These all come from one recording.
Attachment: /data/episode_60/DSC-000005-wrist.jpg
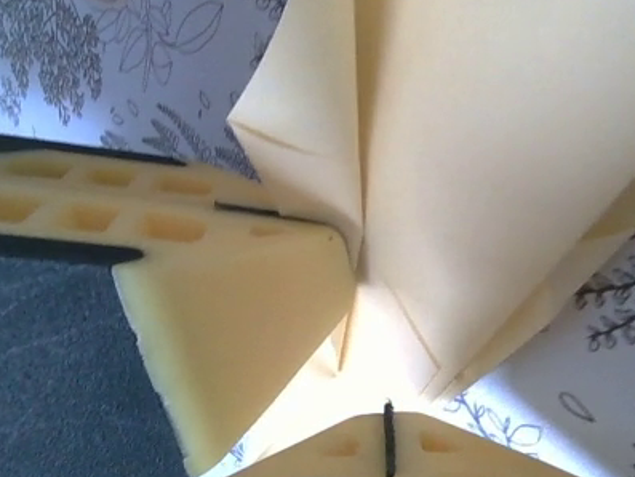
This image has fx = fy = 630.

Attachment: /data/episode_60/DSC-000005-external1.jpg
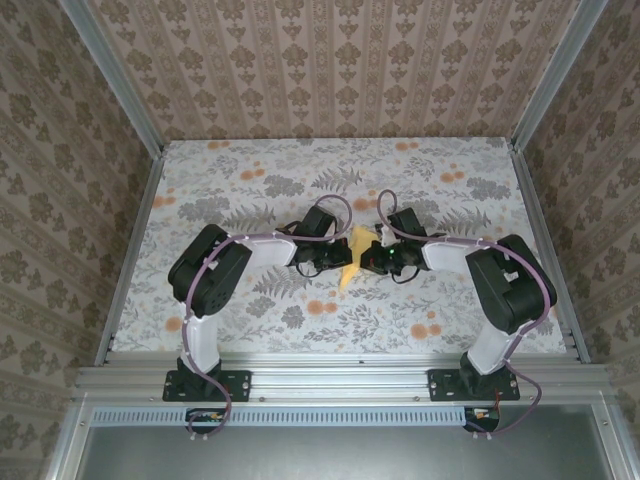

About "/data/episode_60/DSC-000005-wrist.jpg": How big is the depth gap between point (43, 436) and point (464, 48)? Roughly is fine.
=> 2 centimetres
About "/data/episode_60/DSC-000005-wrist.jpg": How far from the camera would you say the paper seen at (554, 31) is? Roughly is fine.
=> 6 centimetres
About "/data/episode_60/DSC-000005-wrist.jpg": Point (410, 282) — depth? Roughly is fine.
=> 9 centimetres
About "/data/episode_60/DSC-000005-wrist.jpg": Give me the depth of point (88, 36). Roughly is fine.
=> 18 centimetres
